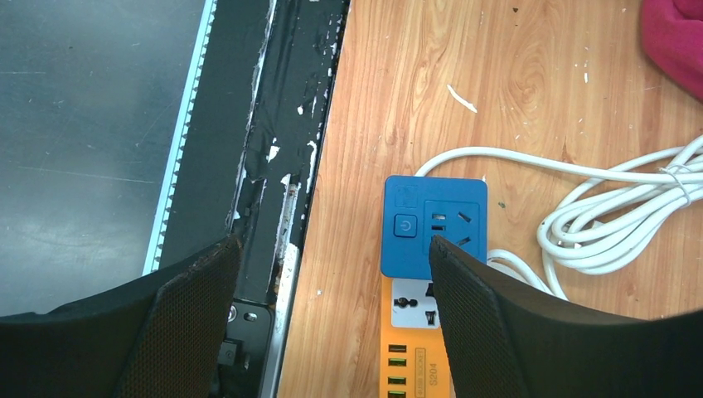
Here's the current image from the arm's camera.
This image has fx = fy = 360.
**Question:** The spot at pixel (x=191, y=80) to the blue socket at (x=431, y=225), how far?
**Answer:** 25.3 cm

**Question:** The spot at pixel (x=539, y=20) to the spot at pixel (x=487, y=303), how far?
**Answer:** 31.7 cm

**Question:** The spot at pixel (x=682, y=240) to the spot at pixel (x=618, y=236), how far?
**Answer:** 8.8 cm

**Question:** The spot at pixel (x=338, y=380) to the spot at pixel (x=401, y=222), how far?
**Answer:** 15.8 cm

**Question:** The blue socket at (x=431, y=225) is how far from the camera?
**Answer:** 20.2 cm

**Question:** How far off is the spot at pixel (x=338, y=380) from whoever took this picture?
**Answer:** 28.2 cm

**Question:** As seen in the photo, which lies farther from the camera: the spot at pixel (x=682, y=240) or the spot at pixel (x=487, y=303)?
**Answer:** The spot at pixel (x=682, y=240)

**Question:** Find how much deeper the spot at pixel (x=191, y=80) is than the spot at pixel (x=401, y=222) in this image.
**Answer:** 11.7 cm

